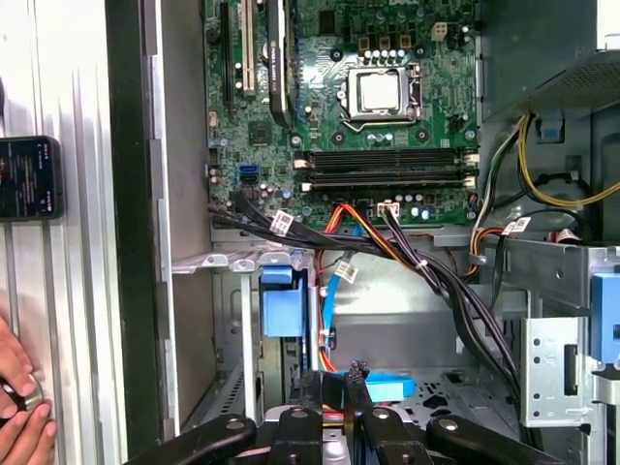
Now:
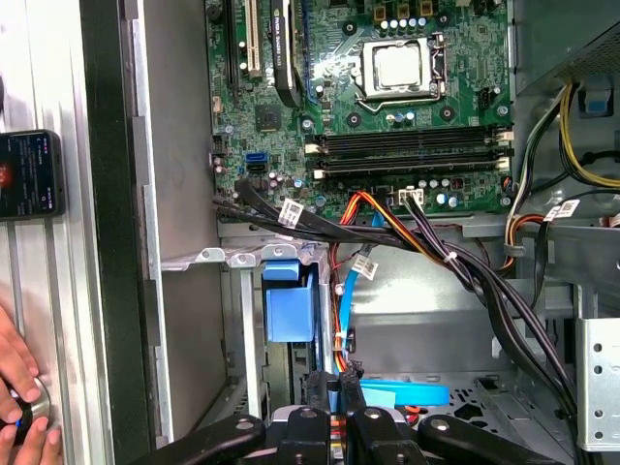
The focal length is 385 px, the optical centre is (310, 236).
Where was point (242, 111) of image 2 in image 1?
[236, 126]
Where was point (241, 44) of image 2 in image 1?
[237, 65]
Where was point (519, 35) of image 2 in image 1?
[486, 68]
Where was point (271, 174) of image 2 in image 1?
[262, 185]
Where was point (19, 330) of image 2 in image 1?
[13, 330]
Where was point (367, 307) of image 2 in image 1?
[347, 308]
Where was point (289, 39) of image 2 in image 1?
[283, 67]
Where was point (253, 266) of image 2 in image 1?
[252, 271]
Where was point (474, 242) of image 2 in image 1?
[443, 251]
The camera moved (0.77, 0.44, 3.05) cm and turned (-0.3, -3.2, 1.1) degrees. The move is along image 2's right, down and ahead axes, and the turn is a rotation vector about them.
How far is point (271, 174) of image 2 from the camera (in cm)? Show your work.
In image 1: (262, 185)
Lens distortion: small
Corrected for the turn = (262, 185) rotated by (0.3, 3.2, -1.1) degrees = (283, 184)
Parallax in x = 283 - 271 = 12 px
Pixels from centre = 283 - 310 = -27 px
Depth = (focal length * move right - pixels from centre * move ahead) / parallax = (385 * 0.77 - (-27) * 3.05) / 12 = (296.45 - (-82.35)) / 12 = 378.8 / 12 = 31.6 cm
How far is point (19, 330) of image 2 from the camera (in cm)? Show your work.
In image 1: (13, 330)
Lens distortion: small
Corrected for the turn = (13, 330) rotated by (0.3, 3.2, -1.1) degrees = (48, 329)
Parallax in x = 48 - 19 = 29 px
Pixels from centre = 48 - 310 = -262 px
Depth = (focal length * move right - pixels from centre * move ahead) / parallax = (385 * 0.77 - (-262) * 3.05) / 29 = (296.45 - (-799.1)) / 29 = 1095.55 / 29 = 37.8 cm
